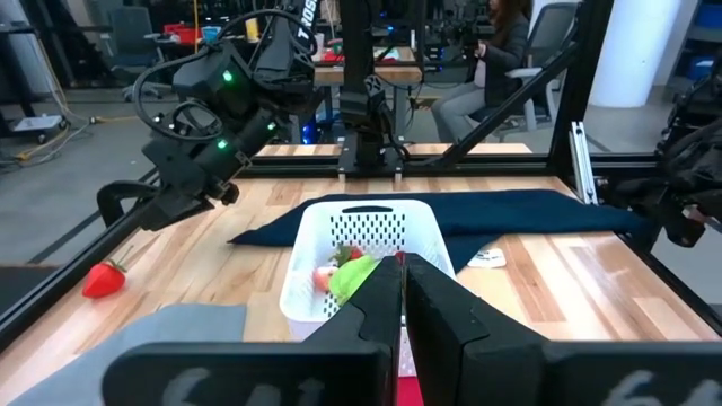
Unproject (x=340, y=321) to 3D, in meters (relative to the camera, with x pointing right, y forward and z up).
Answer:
(-0.004, 0.066, -0.021)

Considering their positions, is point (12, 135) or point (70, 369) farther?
point (12, 135)

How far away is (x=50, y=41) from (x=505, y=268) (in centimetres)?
543.2

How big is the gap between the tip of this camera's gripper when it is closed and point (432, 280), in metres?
0.03

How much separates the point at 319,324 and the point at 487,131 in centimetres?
51.1

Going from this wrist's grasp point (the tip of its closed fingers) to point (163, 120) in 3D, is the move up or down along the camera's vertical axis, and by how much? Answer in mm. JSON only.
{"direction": "up", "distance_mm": 120}

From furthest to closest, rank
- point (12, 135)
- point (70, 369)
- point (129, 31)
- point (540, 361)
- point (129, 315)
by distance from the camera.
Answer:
1. point (129, 31)
2. point (12, 135)
3. point (129, 315)
4. point (70, 369)
5. point (540, 361)

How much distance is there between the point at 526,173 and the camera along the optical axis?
69.6cm

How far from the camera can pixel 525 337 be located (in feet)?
0.19

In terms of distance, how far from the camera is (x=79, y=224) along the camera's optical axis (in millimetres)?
2146

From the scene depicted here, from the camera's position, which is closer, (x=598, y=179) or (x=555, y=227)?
(x=555, y=227)

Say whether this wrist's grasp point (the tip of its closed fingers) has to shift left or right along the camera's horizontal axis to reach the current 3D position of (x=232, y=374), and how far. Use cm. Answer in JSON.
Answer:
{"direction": "left", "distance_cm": 2.3}

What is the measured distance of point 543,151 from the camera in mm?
749

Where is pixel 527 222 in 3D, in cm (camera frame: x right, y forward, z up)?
(24.0, 53.7, -2.4)

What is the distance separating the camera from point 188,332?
370 millimetres

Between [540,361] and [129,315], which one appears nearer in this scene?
[540,361]

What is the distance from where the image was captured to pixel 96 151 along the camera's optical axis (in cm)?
322.8

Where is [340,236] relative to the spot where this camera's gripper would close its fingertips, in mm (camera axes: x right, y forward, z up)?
(-39, 328, -16)

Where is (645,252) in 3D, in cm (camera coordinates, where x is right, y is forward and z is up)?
(37.4, 48.1, -6.0)

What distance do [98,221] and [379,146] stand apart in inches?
87.64

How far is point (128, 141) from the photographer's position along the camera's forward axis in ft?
11.30

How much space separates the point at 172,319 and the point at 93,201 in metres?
2.62

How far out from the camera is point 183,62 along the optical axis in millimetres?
409

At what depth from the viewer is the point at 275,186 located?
2.236 feet

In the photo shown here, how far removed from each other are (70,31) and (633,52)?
5.90 meters

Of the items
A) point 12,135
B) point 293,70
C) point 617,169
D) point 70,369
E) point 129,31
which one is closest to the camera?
point 70,369

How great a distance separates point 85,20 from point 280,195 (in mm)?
5016
